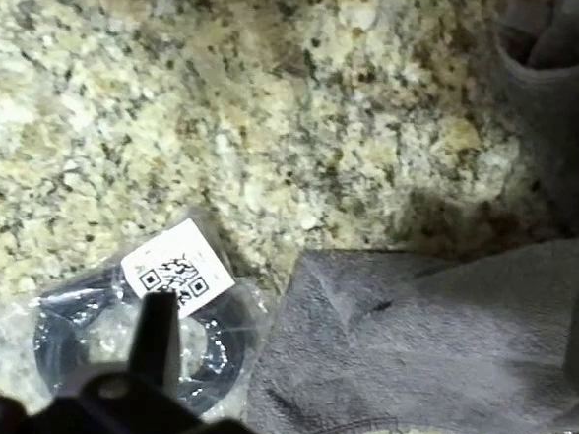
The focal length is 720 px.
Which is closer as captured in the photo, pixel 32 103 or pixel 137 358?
pixel 137 358

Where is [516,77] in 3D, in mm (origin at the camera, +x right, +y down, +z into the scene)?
(120, -74, 397)

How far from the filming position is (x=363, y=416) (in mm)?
493

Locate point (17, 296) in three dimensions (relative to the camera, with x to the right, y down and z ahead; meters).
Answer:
(-0.170, 0.050, 0.439)

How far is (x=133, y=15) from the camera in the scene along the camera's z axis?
1.255 ft

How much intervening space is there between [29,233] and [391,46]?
238 millimetres

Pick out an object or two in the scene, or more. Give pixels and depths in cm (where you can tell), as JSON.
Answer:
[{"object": "QR label", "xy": [175, 265], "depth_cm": 41.3}, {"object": "clear plastic packet", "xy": [93, 308]}, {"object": "grey towel", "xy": [427, 339], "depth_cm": 38.6}]

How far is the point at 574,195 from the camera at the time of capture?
1.427ft

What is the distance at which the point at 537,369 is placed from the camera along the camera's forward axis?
1.581 feet

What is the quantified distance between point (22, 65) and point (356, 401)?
0.970ft

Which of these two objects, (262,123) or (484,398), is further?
(484,398)

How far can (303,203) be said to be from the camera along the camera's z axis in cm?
44.3

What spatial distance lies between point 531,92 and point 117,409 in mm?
342

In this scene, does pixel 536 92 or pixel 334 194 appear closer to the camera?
pixel 536 92

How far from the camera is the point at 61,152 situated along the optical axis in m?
0.41

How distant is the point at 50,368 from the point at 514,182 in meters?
0.31

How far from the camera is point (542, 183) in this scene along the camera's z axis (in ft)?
1.45

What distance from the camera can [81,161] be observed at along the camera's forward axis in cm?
41.3
